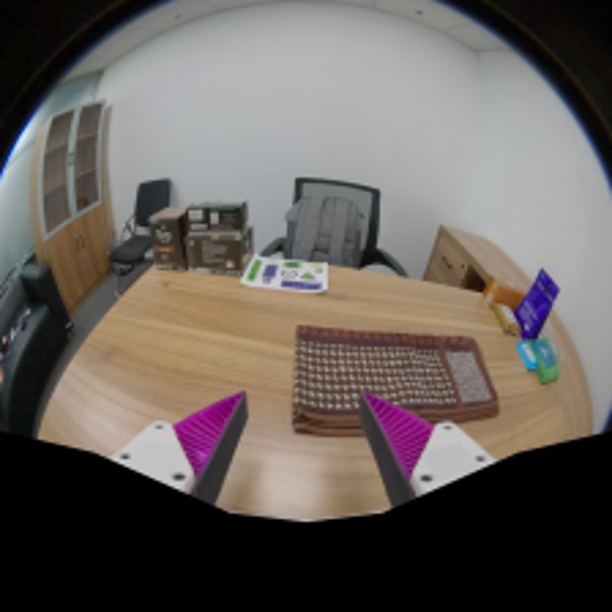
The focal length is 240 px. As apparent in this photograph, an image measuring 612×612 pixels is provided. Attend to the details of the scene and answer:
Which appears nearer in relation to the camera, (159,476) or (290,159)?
(159,476)

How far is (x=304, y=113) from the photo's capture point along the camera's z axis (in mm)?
1158

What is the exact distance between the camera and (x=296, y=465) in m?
0.24

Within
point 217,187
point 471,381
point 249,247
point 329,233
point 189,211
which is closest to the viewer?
point 471,381

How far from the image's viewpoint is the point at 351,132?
4.005 ft

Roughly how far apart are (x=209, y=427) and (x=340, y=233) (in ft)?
3.04

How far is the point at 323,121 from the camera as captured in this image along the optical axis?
3.904ft

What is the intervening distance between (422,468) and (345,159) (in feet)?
5.37

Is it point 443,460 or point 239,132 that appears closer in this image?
point 443,460

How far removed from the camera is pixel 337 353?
36.3cm

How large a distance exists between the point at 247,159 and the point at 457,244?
1.39m

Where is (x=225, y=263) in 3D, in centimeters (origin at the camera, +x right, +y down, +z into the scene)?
(-18.4, -9.4, 51.8)

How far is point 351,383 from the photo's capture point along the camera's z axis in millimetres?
322

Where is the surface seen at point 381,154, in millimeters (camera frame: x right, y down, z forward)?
(491, -992, 1289)

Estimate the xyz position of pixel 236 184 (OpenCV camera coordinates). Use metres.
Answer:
(-0.489, -0.842, 1.468)

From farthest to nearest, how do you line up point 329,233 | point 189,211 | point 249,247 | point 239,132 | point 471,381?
point 239,132 > point 329,233 > point 249,247 > point 189,211 > point 471,381

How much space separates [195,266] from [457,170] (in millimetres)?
1776

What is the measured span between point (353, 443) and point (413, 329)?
0.27 metres

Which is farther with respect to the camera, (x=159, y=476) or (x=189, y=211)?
(x=189, y=211)

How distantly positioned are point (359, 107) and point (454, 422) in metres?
1.67

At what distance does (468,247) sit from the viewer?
0.95 meters

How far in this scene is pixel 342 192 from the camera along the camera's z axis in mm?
1022

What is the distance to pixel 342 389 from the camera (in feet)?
1.03
